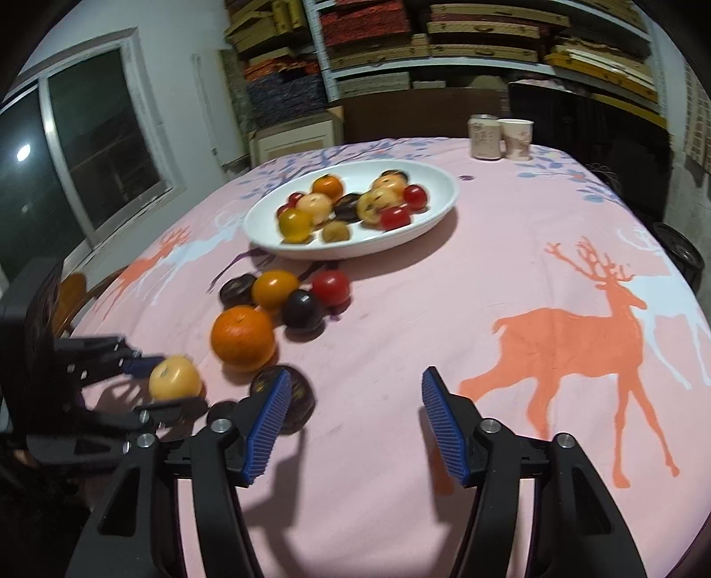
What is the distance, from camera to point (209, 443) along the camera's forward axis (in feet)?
0.209

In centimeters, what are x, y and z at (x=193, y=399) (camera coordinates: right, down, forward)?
(-10.8, 6.3, 15.0)

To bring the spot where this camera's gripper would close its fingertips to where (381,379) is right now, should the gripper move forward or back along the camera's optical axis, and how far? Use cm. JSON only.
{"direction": "forward", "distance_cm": 3.3}

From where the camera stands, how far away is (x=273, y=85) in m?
1.254

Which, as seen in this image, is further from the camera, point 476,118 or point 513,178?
point 476,118

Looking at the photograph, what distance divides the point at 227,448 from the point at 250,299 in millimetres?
174

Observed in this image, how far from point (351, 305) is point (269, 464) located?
0.432 feet

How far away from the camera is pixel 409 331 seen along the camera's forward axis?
0.605 feet

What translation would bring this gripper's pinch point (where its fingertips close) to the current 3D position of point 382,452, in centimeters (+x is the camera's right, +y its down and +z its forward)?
(1.2, 4.1, -0.2)

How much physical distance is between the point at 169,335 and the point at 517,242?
359 millimetres

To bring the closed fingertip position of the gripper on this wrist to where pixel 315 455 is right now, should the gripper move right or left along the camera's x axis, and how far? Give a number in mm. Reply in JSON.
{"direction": "left", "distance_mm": 24}

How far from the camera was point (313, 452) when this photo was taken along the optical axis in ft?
0.438

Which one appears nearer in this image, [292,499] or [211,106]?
[292,499]

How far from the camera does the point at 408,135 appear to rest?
1.189 metres

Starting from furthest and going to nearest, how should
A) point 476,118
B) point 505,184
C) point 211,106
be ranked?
point 211,106
point 476,118
point 505,184

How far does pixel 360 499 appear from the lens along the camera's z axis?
110mm

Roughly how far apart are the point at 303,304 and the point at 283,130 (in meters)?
1.600

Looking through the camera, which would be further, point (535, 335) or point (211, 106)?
point (211, 106)

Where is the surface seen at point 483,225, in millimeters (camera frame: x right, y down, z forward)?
(136, -84, 266)

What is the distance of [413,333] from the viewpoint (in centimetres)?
18.2

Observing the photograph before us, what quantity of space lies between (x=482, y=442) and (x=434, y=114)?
143.6 cm

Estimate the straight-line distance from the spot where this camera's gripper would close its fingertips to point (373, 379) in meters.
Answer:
0.036

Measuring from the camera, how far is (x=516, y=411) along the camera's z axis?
0.411 feet

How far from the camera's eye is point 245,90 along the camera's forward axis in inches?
51.03

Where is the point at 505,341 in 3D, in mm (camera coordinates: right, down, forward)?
(97, 25, 160)

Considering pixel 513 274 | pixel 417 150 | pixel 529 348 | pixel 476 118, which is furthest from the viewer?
pixel 417 150

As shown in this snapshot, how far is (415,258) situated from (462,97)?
1.268 m
